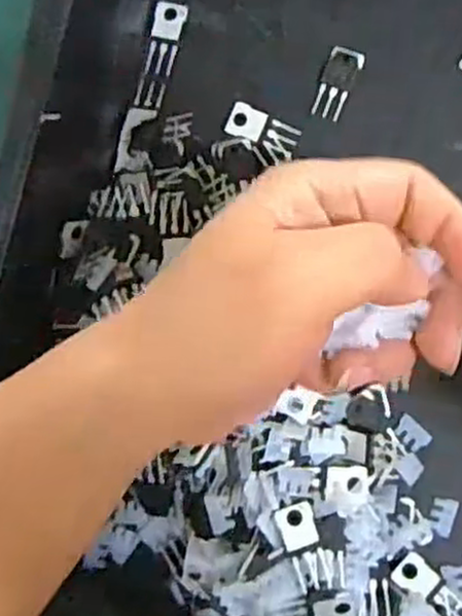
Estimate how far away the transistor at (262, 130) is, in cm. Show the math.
Endpoints: (228, 114), (297, 147)
Real span ≈ 3.6 cm
Span in the image = √((297 − 228)² + (147 − 114)²) = 76 px
Focal length ≈ 760 px
Depth = focal length × real span ÷ span in the image = 760 × 3.6 ÷ 76 = 36.0 cm
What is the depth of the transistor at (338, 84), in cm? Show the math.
Endpoints: (351, 49), (319, 117)
Real span ≈ 3.5 cm
Span in the image = √((351 − 319)² + (117 − 49)²) = 75 px
Depth = focal length × real span ÷ span in the image = 760 × 3.5 ÷ 75 = 35.5 cm
